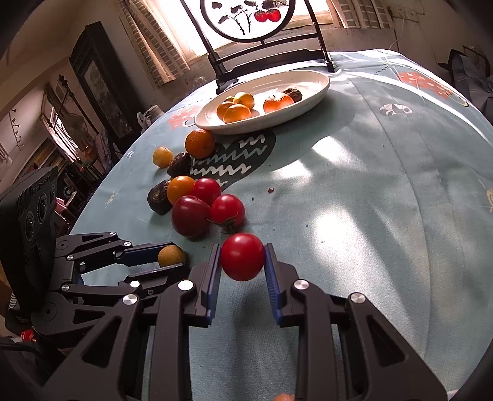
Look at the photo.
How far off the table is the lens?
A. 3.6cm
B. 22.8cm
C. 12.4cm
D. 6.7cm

C

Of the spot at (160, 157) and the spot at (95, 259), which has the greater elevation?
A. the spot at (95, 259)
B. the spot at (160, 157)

A

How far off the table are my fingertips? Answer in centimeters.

1.5cm

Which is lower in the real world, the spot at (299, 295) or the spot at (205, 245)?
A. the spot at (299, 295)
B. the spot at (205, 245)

B

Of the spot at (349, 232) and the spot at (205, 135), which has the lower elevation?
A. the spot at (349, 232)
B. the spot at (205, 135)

A

